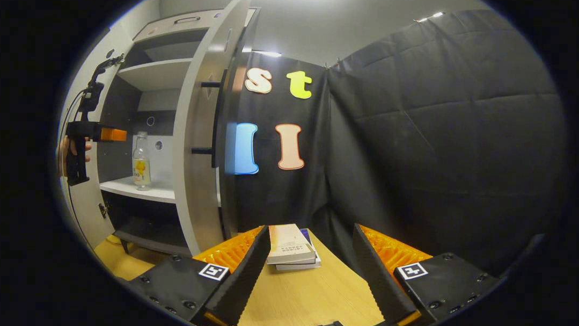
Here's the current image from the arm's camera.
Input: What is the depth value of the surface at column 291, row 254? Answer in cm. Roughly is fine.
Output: Approximately 50 cm.
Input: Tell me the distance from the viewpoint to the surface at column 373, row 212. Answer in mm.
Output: It's about 751 mm away.
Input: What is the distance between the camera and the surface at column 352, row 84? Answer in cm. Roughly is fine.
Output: Around 89 cm.
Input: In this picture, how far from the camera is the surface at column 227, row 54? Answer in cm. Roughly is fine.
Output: I'd estimate 29 cm.
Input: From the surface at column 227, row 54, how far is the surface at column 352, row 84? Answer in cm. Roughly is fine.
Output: ~85 cm
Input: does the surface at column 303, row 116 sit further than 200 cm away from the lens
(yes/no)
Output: No
